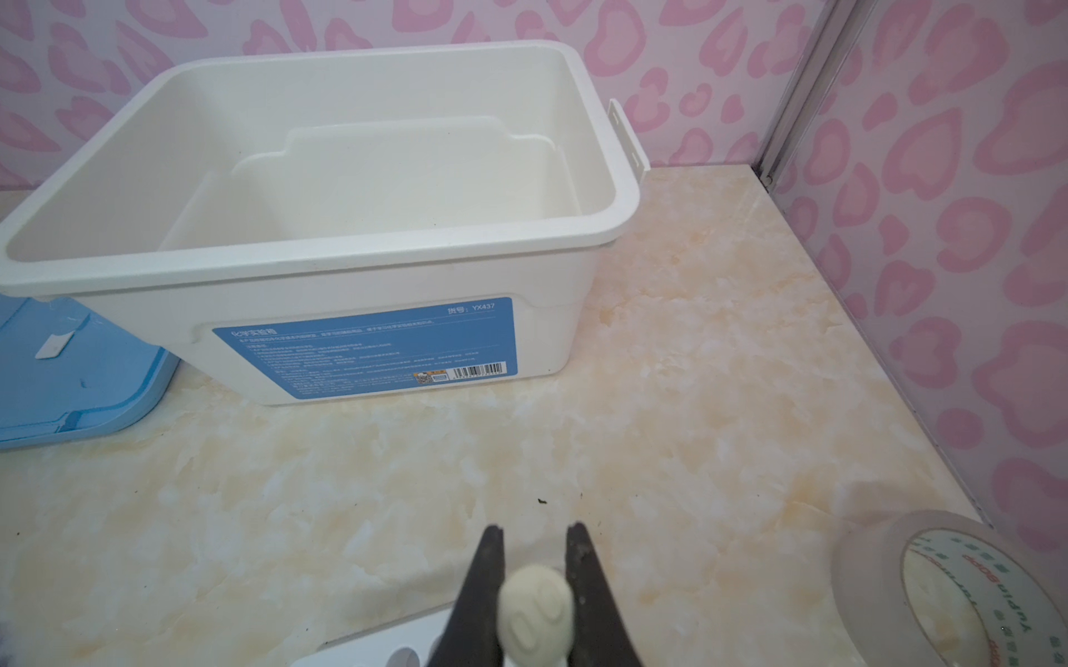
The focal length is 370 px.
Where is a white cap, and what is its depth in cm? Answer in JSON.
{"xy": [535, 612], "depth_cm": 6.7}
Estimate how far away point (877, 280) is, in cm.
40.7
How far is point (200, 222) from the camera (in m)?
0.288
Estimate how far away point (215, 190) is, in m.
0.308
